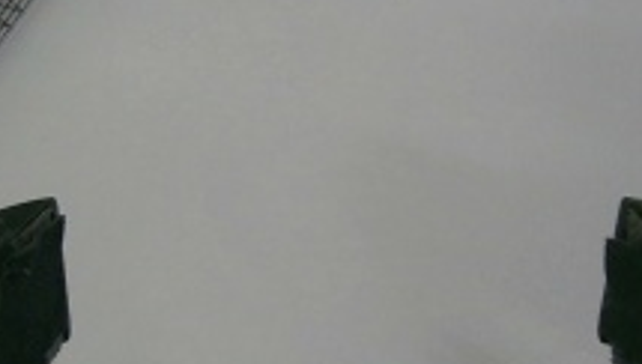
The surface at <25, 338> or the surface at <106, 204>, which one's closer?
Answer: The surface at <25, 338>, by the look of it.
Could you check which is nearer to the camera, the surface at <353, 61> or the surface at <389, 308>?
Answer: The surface at <389, 308>, by the look of it.
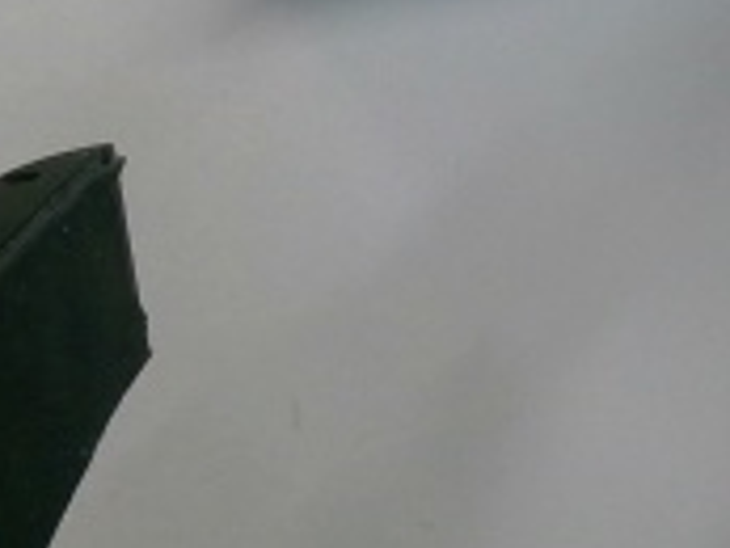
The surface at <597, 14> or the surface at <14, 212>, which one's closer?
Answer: The surface at <14, 212>, by the look of it.
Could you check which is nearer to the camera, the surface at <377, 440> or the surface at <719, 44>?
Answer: The surface at <377, 440>, by the look of it.
